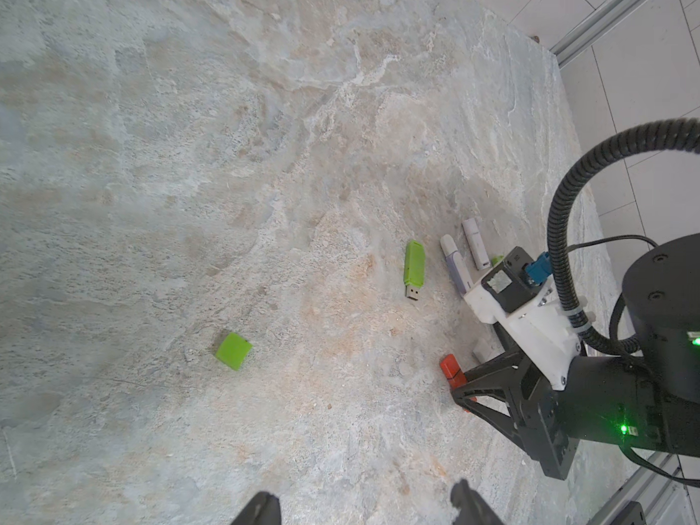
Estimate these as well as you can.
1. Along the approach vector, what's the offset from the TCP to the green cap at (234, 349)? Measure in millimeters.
~115 mm
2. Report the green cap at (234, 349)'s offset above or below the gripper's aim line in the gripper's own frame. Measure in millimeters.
down by 26 mm
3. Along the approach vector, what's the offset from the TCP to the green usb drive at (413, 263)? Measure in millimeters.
~235 mm
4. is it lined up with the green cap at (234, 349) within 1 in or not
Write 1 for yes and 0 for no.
0
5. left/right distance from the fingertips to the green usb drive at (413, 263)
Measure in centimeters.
right by 4.2 cm
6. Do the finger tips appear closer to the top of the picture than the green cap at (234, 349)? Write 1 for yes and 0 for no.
0
